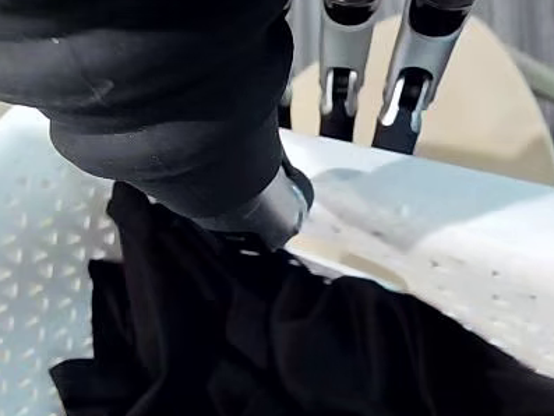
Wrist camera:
**Which of the two, pixel 434,186 or pixel 494,11, is further from the camera?**
In this photo, of pixel 434,186 and pixel 494,11, the more distant one is pixel 494,11.

**Camera-to-pixel 62,183 range? No need to be exact.**
The depth of pixel 62,183 is 19 centimetres.

**Does pixel 96,196 fall at a range of less than 40 centimetres from the camera?**
yes

**please estimate depth for pixel 16,360
No need to be exact.**
The depth of pixel 16,360 is 19 centimetres.

**What's the depth to pixel 505,34? No need to be exact.**
In camera coordinates, pixel 505,34 has a depth of 65 centimetres.

**Estimate the distance between the camera and pixel 283,157. No need to be exact.**
From where the picture was taken, pixel 283,157 is about 9 centimetres away.

